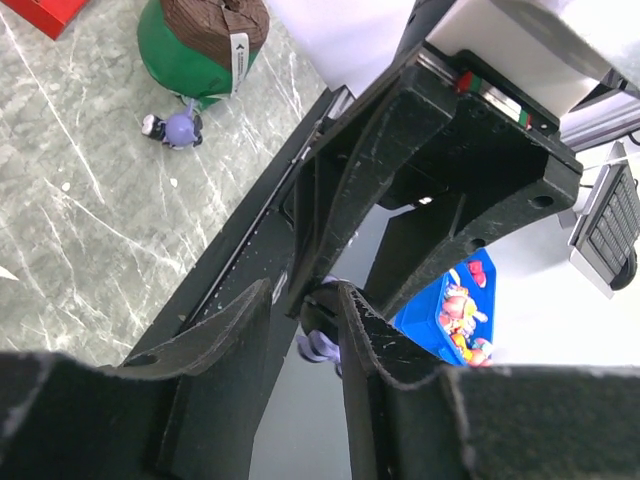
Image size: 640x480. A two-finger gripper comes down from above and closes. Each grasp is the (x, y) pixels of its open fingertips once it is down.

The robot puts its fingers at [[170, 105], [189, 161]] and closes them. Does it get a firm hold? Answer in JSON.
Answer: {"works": false, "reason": "blocked"}

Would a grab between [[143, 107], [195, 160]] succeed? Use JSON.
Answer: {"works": true}

